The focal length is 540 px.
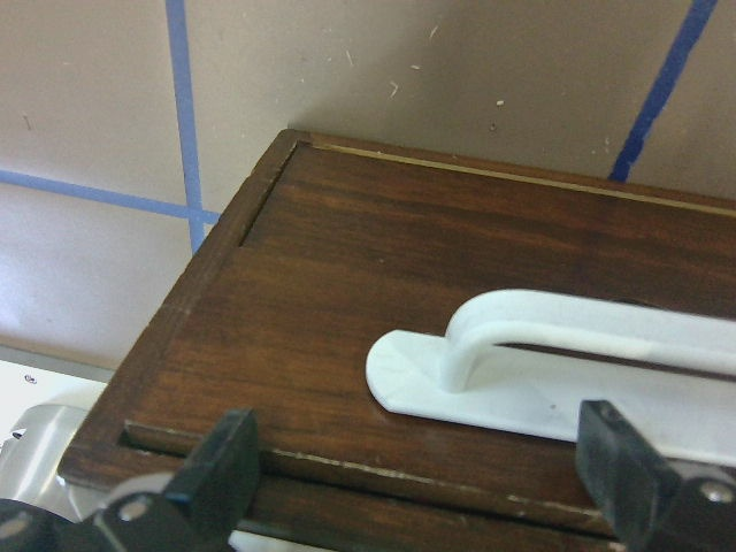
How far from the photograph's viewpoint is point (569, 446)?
5.88 inches

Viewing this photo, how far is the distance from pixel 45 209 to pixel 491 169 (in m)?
0.29

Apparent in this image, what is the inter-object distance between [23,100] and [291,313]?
24.6 centimetres

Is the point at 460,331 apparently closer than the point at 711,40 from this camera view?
Yes

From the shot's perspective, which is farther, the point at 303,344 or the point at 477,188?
the point at 477,188

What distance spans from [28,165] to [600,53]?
1.114 feet

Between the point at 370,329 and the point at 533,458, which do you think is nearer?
the point at 533,458

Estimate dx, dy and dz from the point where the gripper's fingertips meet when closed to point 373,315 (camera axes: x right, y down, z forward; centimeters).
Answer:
(-1.3, -2.4, 2.6)

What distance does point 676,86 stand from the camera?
0.25 meters

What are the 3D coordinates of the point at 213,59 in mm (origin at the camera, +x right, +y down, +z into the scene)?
(-85, -112, 278)

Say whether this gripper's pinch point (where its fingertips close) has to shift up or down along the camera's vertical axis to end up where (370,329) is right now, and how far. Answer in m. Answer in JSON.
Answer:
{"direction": "up", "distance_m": 0.020}

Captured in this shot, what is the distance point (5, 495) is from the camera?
1.547 feet

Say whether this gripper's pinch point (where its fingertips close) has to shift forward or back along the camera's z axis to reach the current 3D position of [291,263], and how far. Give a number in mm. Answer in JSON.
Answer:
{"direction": "forward", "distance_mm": 46}

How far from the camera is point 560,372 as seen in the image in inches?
6.32

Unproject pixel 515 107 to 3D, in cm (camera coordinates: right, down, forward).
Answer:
(6.9, -8.4, 26.9)

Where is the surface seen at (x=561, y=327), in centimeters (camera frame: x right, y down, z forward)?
(4.5, 1.3, 13.2)

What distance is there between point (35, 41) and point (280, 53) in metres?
0.14

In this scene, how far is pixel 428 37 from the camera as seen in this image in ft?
0.84

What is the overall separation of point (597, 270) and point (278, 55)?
0.18 meters

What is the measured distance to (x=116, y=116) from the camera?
12.13 inches

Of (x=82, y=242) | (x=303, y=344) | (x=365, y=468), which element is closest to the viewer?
(x=365, y=468)

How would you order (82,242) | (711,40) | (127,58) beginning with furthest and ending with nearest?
(82,242) > (127,58) > (711,40)

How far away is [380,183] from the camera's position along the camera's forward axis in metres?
0.26

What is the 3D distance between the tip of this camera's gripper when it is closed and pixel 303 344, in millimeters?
41

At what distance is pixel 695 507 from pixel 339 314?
0.12m

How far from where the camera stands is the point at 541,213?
9.90 inches

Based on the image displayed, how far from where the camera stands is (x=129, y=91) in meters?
0.30
